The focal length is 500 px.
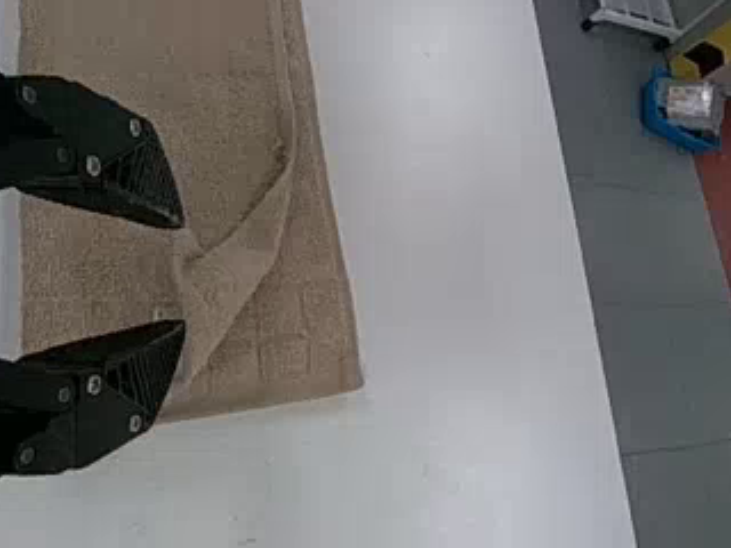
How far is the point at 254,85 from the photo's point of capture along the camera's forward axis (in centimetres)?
32.6

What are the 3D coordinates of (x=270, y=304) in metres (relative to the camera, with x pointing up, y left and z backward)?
(-0.018, 0.057, -0.294)

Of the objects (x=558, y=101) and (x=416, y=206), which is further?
(x=558, y=101)

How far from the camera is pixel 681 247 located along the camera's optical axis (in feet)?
5.68

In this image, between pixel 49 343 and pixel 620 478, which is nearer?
pixel 49 343

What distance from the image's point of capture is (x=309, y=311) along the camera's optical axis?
301 millimetres

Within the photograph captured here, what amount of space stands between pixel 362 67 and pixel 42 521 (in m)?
0.34

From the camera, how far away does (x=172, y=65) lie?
0.31 m

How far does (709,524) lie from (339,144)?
5.635ft

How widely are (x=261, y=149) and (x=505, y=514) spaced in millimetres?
281

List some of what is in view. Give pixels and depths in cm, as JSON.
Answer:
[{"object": "towel", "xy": [115, 275], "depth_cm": 26.5}]

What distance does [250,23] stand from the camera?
1.105 feet

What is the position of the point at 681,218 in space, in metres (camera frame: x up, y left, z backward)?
(0.200, -1.122, -1.773)

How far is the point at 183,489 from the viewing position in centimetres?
25.2

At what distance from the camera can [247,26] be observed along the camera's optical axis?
1.102 feet

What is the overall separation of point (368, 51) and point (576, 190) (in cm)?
140.0

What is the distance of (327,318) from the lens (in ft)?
1.00

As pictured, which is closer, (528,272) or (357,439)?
(357,439)
